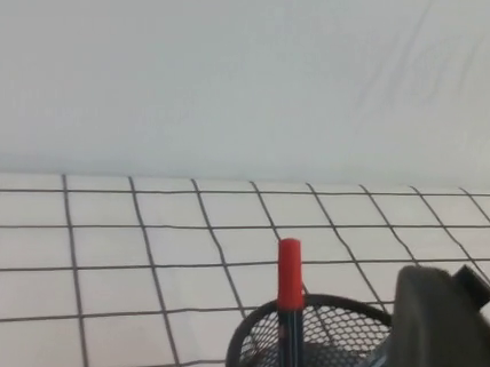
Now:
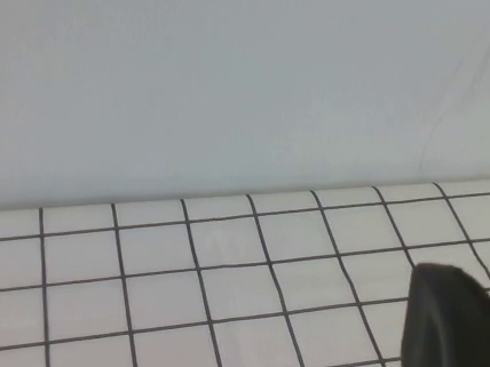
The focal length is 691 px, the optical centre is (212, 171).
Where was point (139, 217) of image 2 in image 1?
[87, 185]
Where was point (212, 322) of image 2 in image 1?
[154, 267]
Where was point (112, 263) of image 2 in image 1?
[59, 216]
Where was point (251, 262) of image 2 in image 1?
[192, 226]
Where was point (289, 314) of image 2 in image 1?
[227, 266]
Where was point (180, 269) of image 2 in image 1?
[125, 225]
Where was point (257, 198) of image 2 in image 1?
[199, 180]
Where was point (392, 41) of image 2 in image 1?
[325, 28]
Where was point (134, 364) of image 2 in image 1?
[77, 292]
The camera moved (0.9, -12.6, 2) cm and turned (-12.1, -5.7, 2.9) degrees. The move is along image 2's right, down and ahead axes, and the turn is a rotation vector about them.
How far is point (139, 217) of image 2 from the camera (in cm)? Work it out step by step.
Same point in image 1: (87, 185)
Lens distortion: small
Corrected for the turn = (87, 185) rotated by (12.1, 5.7, -2.9) degrees = (153, 43)
Shift in y = 43 - 217 = -174 px
Pixels from centre = 43 - 171 = -128 px
Depth = (focal length · move down - pixels from centre · move ahead) / shift = (691 · (-12.6) - (-128) · 2) / (-174) = (-8706.6 - (-256)) / (-174) = -8450.6 / (-174) = 48.6 cm
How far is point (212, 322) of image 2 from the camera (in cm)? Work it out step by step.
Same point in image 1: (154, 267)
Lens distortion: small
Corrected for the turn = (154, 267) rotated by (12.1, 5.7, -2.9) degrees = (224, 121)
Shift in y = 121 - 322 = -201 px
Pixels from centre = 121 - 171 = -50 px
Depth = (focal length · move down - pixels from centre · move ahead) / shift = (691 · (-12.6) - (-50) · 2) / (-201) = (-8706.6 - (-100)) / (-201) = -8606.6 / (-201) = 42.8 cm
